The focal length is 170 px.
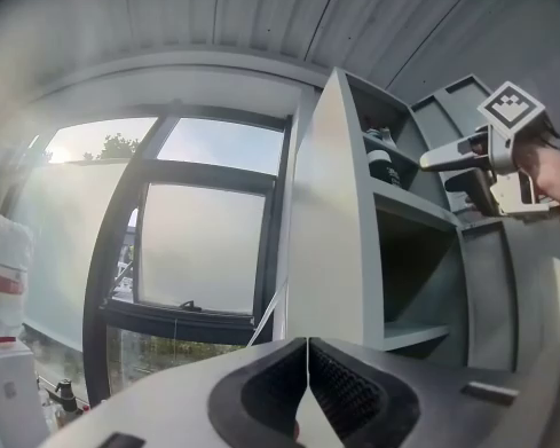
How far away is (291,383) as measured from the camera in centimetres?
7.2

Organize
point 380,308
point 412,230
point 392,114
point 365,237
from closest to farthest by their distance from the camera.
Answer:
point 380,308
point 365,237
point 412,230
point 392,114

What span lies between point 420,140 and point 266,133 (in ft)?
3.79

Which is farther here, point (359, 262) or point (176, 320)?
point (176, 320)

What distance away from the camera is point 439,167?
0.18 m

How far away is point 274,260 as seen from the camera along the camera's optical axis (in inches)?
33.93

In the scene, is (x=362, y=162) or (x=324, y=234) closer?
(x=362, y=162)

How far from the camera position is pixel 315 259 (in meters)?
0.33

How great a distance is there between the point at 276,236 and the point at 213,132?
994 mm

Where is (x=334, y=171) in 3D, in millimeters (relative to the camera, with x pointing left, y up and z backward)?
(-98, 99, -305)

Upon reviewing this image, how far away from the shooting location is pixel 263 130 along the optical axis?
134.5cm

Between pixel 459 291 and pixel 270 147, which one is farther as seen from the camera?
pixel 270 147

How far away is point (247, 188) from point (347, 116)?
0.86 meters

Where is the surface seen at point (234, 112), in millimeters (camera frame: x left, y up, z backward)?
(392, 924, -1344)

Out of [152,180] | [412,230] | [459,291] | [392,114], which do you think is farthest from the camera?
[152,180]

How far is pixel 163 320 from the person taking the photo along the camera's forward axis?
66.1 centimetres

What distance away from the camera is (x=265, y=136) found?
4.322 ft

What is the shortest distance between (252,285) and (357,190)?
90.5 cm

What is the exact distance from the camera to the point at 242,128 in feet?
4.34

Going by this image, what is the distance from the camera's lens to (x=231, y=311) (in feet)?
3.07

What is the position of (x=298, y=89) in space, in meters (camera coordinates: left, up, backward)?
(-0.106, 0.993, -1.137)

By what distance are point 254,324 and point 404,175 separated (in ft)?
2.84

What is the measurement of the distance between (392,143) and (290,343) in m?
0.66
